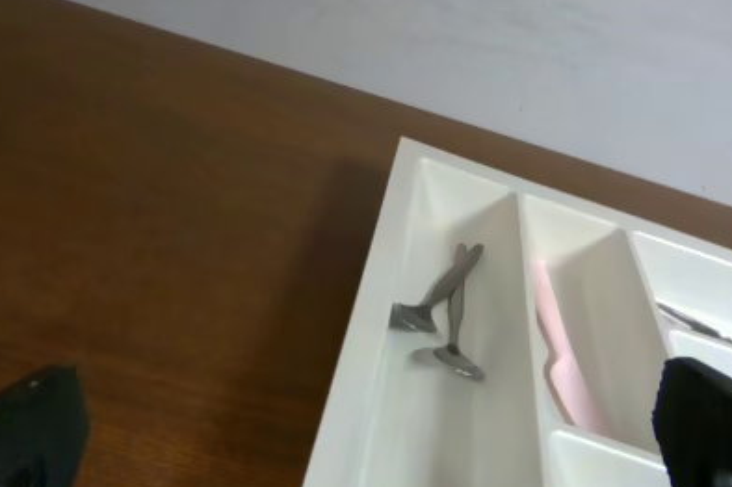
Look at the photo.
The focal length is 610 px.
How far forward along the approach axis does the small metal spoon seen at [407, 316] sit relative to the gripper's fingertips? Close to 21.3 centimeters.
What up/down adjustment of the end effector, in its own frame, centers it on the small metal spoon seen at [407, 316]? Shift 15.6 centimeters down.
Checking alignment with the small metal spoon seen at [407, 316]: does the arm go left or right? Right, judging by the image.
